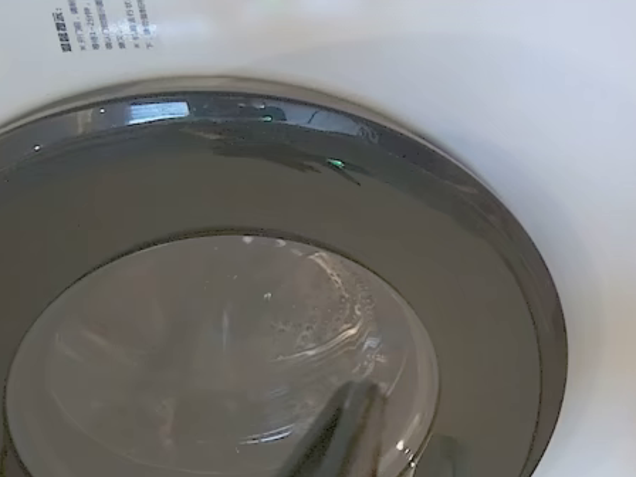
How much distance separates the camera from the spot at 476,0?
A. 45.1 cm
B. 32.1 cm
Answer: A
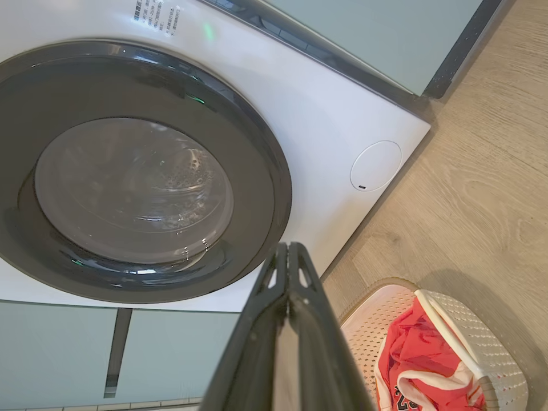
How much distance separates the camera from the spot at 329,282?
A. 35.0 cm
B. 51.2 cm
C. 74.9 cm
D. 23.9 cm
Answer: C
